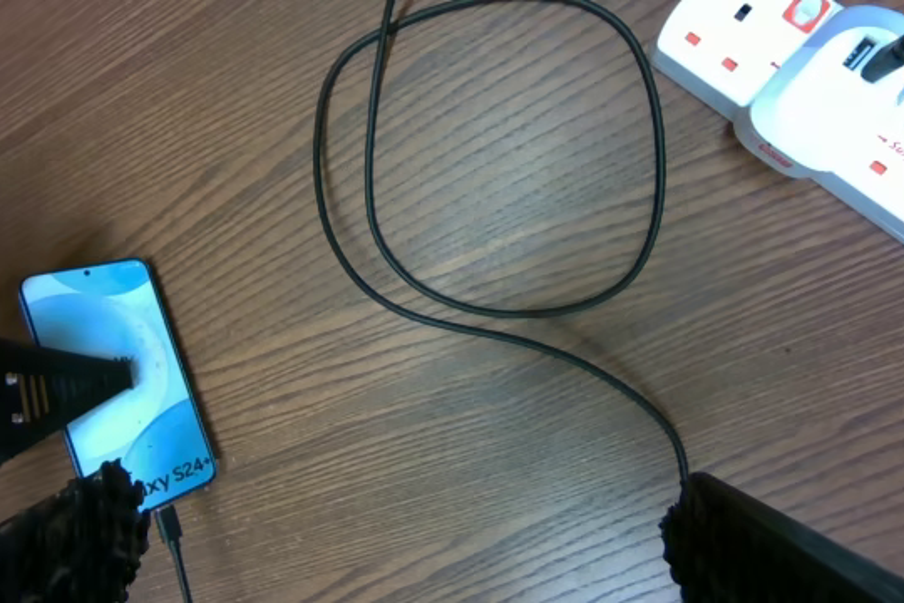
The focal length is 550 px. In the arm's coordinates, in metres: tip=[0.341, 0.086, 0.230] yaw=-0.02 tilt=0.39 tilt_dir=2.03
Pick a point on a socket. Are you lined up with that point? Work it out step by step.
Socket: at (891, 176)
Spot straight below the gripper: (490, 325)
Error right in the picture ≈ 0.191 m
Error up in the picture ≈ 0.081 m
Picture right, in the arm's axes = (cos(yaw), sin(yaw)) = (cos(-0.02), sin(-0.02)) = (1.000, -0.020)
Picture up, in the arm's axes = (-sin(yaw), cos(yaw)) = (0.020, 1.000)
Move = error right * picture right + error up * picture up = 0.191 * (1.000, -0.020) + 0.081 * (0.020, 1.000) = (0.193, 0.077) m
New position = tip + move = (0.341, 0.086) + (0.193, 0.077) = (0.534, 0.163) m
Length of the move = sqrt(0.193^2 + 0.077^2) = 0.208 m
Lined up (within 0.02 m)? 0.208 >= 0.02, so no
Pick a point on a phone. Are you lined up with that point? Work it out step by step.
Phone: at (94, 310)
Spot straight below the gripper: (490, 325)
Error right in the picture ≈ -0.246 m
Error up in the picture ≈ 0.005 m
Picture right, in the arm's axes = (cos(yaw), sin(yaw)) = (cos(-0.02), sin(-0.02)) = (1.000, -0.020)
Picture up, in the arm's axes = (-sin(yaw), cos(yaw)) = (0.020, 1.000)
Move = error right * picture right + error up * picture up = -0.246 * (1.000, -0.020) + 0.005 * (0.020, 1.000) = (-0.246, 0.010) m
New position = tip + move = (0.341, 0.086) + (-0.246, 0.010) = (0.095, 0.096) m
Length of the move = sqrt((-0.246)^2 + 0.010^2) = 0.246 m
Lined up (within 0.02 m)? 0.246 >= 0.02, so no
